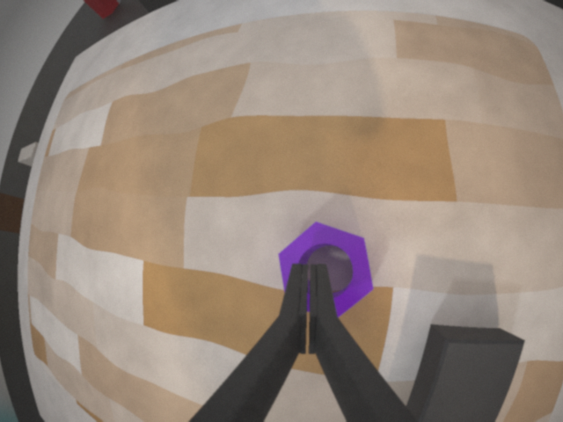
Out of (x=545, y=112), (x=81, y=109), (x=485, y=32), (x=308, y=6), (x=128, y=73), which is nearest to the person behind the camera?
(x=545, y=112)

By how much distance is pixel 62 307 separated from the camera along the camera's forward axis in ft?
0.638

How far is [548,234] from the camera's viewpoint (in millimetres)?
90

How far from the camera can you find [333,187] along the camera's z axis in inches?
5.24

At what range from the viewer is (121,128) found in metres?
0.198

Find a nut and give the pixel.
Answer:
[345,243]

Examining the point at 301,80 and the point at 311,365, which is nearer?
the point at 311,365

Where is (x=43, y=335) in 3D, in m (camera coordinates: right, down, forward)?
(-0.313, 0.157, 0.207)

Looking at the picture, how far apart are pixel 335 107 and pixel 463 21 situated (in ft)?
0.447

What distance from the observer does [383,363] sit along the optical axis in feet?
0.359

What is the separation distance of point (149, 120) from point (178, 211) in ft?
0.291

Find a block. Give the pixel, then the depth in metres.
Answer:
[464, 374], 0.073 metres

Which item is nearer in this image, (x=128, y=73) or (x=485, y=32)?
(x=485, y=32)

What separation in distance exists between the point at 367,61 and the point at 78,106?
0.338 meters

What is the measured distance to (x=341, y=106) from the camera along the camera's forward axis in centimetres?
14.0

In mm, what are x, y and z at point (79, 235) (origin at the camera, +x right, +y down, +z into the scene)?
(-193, 22, 195)

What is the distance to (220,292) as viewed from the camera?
0.142 meters

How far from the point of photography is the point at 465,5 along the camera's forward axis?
12.8 cm

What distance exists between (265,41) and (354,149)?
0.114 metres
